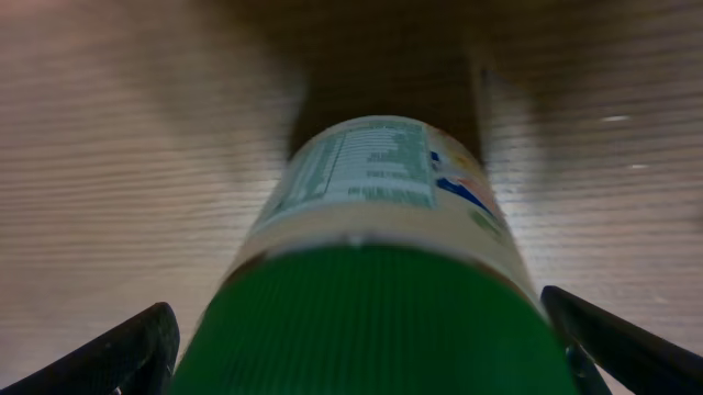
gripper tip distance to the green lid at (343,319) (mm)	53
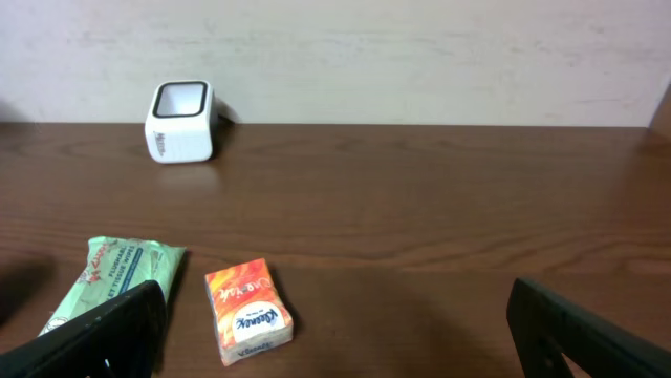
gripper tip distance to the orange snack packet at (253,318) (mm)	168
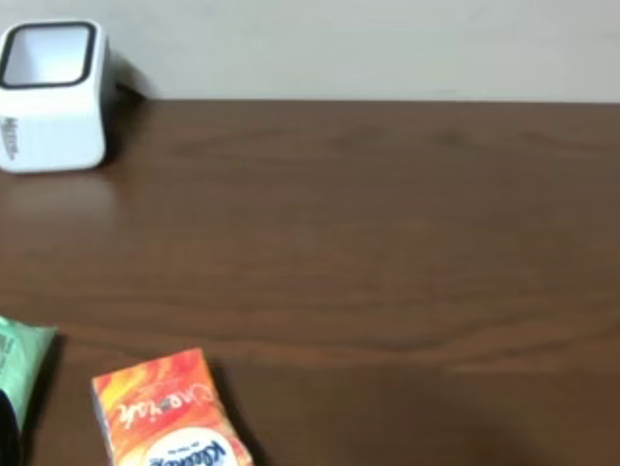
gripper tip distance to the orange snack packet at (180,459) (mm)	168
